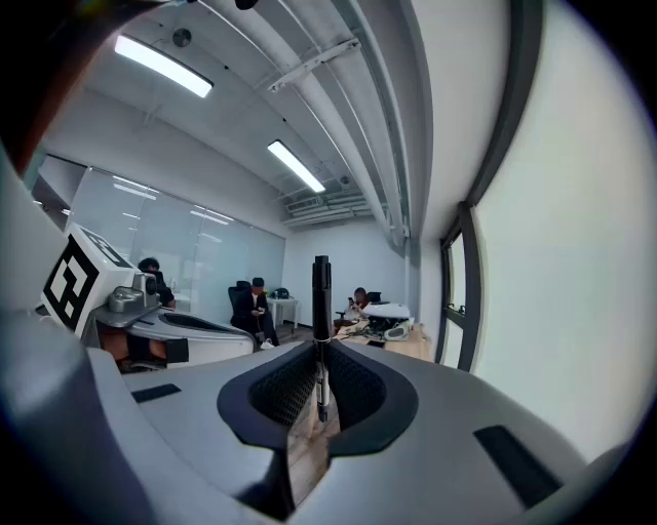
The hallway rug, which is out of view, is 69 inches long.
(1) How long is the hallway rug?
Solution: 69 inches
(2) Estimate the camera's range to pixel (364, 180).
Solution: 117 centimeters
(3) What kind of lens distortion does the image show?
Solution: Fisheye, with dark corners
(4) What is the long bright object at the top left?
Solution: A ceiling light
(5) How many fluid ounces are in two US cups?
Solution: There are 16 US fluid ounces in two US cups.
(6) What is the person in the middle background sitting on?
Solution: A black office chair
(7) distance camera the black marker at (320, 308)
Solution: 10 centimeters
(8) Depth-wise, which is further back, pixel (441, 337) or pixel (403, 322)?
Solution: Pixel (441, 337)
